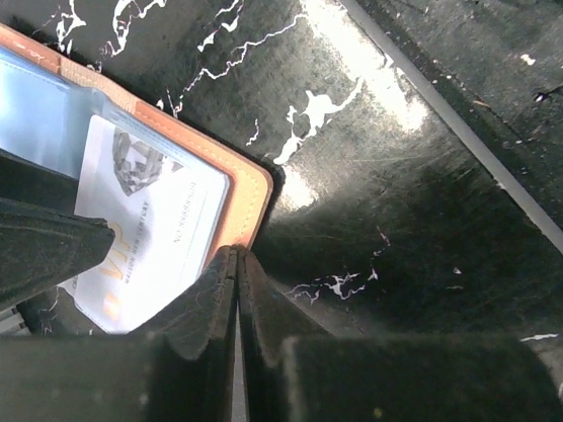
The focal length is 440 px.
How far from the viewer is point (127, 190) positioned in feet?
0.51

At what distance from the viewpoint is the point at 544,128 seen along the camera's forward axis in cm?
11.0

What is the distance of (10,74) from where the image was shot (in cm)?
17.0

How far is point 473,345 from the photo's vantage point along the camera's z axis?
3.5 centimetres

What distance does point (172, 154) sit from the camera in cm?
14.4

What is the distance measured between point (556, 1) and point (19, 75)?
180mm

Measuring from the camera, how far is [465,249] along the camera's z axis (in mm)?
117

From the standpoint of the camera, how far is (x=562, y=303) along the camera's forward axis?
11.0 centimetres

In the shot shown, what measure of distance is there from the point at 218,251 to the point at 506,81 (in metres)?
0.09

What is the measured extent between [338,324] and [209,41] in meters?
0.10

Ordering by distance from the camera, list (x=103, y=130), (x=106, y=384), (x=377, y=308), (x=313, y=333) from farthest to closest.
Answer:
(x=103, y=130), (x=377, y=308), (x=313, y=333), (x=106, y=384)

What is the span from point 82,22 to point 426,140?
132mm

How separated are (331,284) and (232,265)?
0.03 metres

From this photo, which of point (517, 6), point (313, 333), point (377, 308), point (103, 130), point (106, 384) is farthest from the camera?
point (103, 130)

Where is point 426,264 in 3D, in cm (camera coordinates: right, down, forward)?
(3.9, 1.5, 12.3)

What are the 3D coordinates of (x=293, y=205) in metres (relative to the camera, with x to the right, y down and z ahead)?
(0.003, -0.002, 0.138)

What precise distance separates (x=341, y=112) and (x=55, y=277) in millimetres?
103

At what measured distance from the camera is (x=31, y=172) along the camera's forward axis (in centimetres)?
15.6

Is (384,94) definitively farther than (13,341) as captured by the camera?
Yes

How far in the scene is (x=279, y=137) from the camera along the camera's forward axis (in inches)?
5.25

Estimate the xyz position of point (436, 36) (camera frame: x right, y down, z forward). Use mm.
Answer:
(38, -43, 112)

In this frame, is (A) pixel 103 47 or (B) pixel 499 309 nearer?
(B) pixel 499 309

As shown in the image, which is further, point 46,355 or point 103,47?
point 103,47
